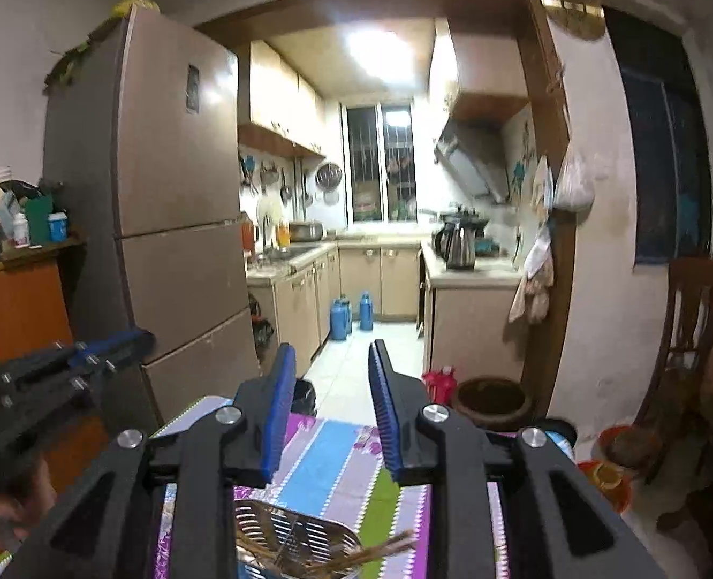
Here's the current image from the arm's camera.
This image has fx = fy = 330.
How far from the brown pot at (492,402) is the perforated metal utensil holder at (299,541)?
It comes to 1.45 metres.
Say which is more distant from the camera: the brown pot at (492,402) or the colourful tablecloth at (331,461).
The brown pot is more distant.
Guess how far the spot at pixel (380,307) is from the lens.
The spot at pixel (380,307) sits about 3.14 metres away.
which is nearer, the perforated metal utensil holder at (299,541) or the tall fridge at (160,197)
The perforated metal utensil holder sits closer.
